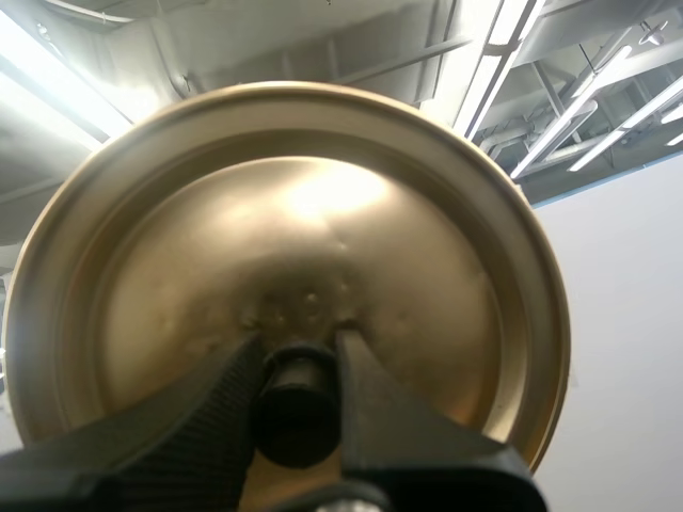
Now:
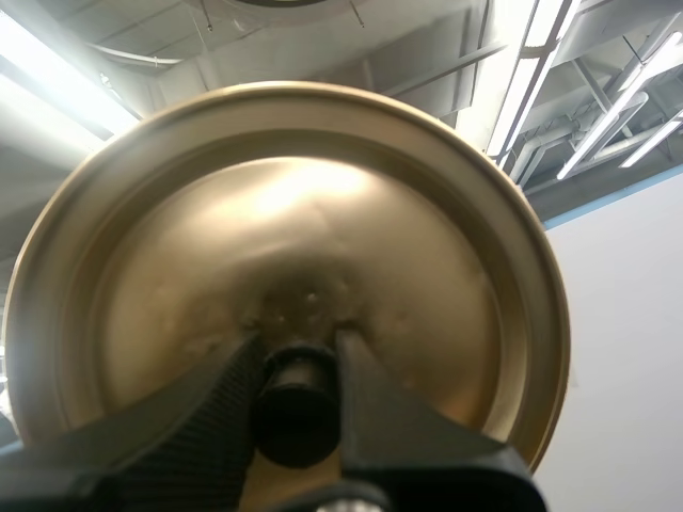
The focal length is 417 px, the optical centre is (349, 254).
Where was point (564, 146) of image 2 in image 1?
[518, 146]
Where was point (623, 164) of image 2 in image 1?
[571, 168]
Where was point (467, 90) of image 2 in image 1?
[431, 81]
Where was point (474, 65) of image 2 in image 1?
[439, 57]
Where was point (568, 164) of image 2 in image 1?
[521, 164]
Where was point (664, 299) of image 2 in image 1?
[601, 295]
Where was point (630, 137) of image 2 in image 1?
[579, 142]
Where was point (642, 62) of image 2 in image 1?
[595, 71]
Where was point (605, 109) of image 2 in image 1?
[558, 113]
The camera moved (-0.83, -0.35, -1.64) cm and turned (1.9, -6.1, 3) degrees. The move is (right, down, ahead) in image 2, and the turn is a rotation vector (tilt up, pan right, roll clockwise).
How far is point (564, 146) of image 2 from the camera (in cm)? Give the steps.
Match in image 1: (518, 146)
Lens distortion: small
Without the rotation = (518, 146) rotated by (-1.9, 6.1, -3) degrees = (565, 145)
Shift in x = 565 - 564 = 1 px, too small to triangulate
Depth ≈ 463.2 cm
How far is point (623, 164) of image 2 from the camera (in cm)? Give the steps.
Match in image 1: (571, 168)
Lens distortion: small
Without the rotation = (571, 168) rotated by (-1.9, 6.1, -3) degrees = (625, 164)
Shift in x = 625 - 623 = 2 px, too small to triangulate
Depth ≈ 498.2 cm
